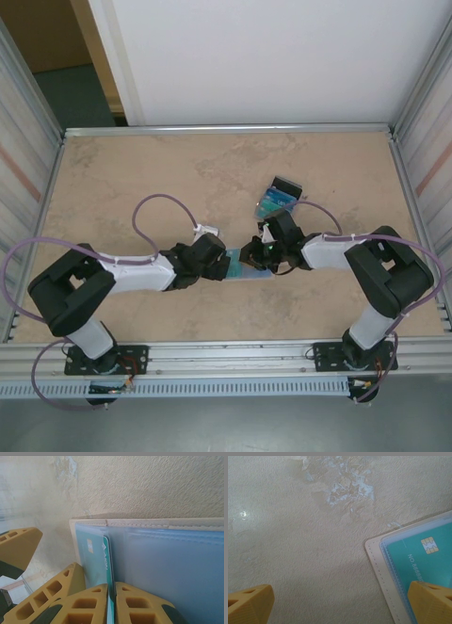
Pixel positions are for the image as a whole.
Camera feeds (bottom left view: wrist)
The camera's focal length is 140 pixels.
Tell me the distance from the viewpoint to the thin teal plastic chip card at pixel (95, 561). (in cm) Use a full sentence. Along the camera's viewing axis, the thin teal plastic chip card at pixel (95, 561) is 11.0 cm out.
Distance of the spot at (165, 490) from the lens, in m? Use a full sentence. The spot at (165, 490) has a depth from the camera of 0.065 m.
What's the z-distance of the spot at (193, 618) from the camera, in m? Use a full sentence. The spot at (193, 618) is at a depth of 0.068 m.
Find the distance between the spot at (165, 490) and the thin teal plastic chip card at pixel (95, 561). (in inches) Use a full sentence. The spot at (165, 490) and the thin teal plastic chip card at pixel (95, 561) sit about 2.8 in from each other.
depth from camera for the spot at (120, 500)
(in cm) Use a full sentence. In this image, the depth of the spot at (120, 500) is roughly 8.6 cm.
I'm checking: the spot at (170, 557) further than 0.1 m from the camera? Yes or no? no
